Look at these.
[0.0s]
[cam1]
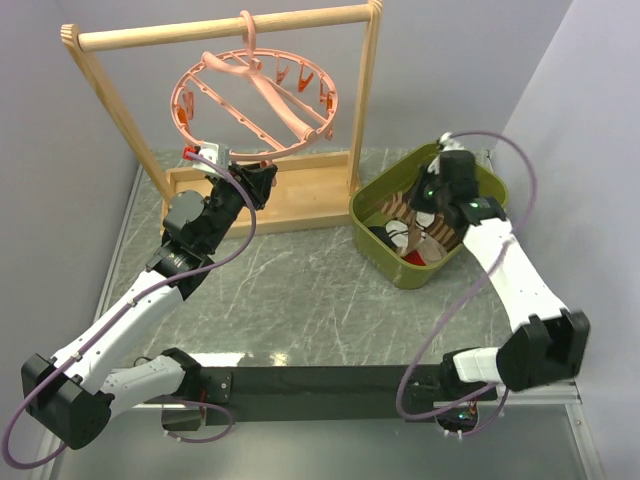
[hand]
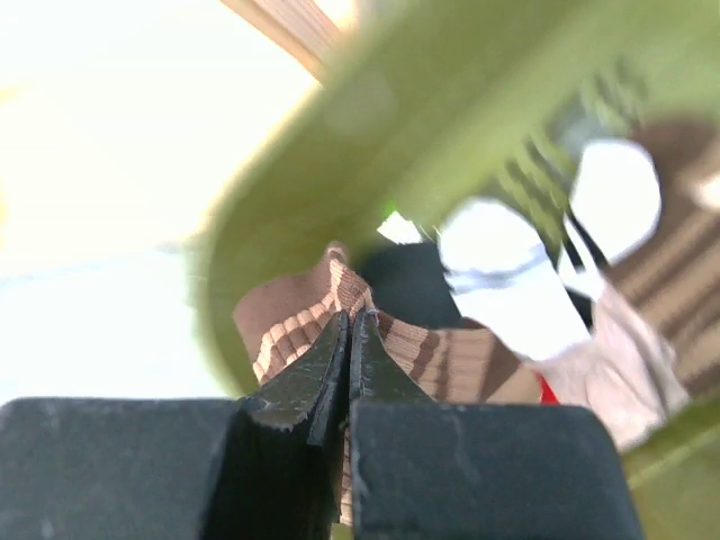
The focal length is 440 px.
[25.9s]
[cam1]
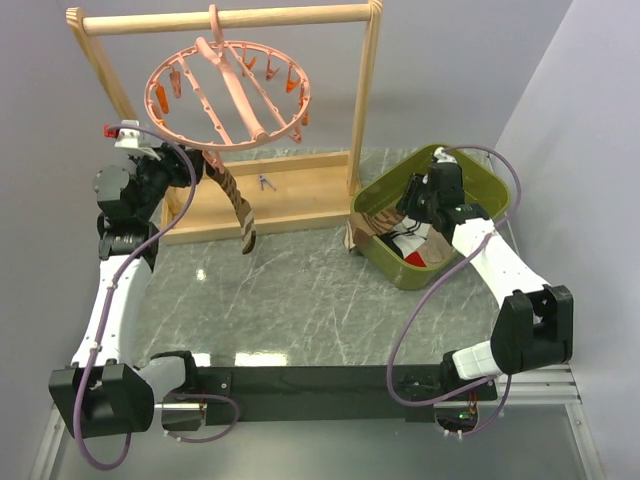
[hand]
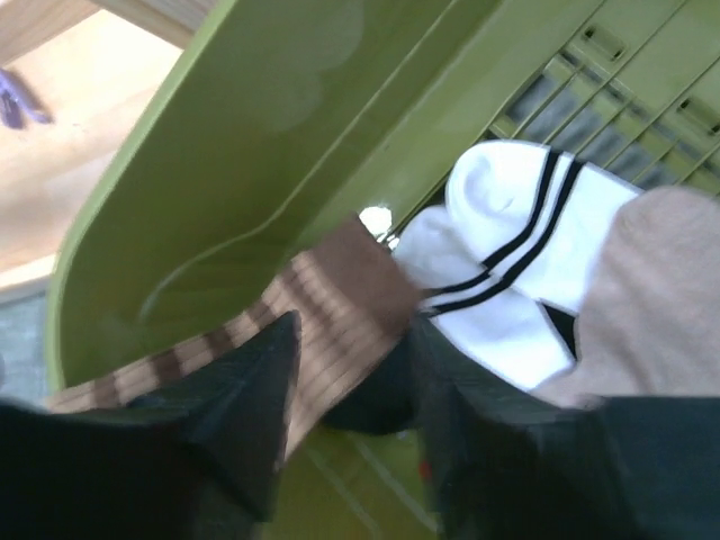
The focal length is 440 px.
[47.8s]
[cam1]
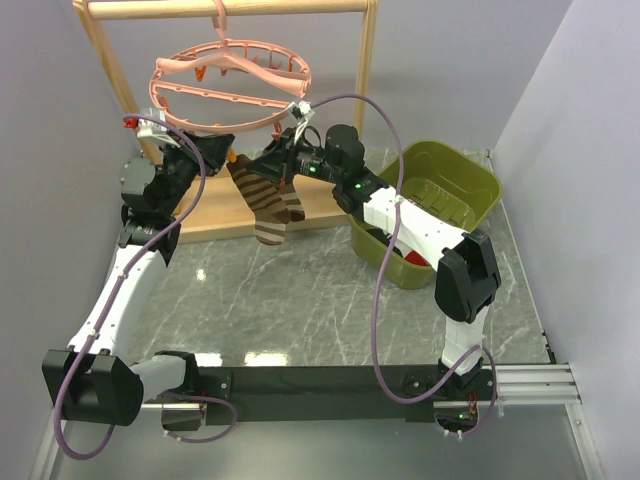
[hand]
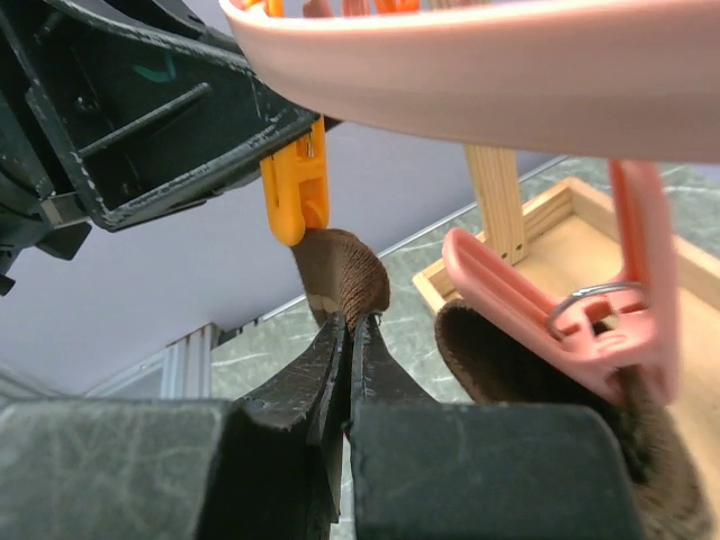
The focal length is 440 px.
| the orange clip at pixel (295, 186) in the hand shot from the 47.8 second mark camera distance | 0.14 m |
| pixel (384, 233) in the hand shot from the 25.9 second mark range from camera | 0.28 m |
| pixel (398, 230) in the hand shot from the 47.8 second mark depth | 0.70 m |
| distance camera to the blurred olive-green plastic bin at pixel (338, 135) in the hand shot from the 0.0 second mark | 0.25 m |
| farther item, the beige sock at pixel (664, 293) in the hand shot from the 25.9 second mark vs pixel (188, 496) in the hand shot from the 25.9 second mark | the beige sock at pixel (664, 293) in the hand shot from the 25.9 second mark |
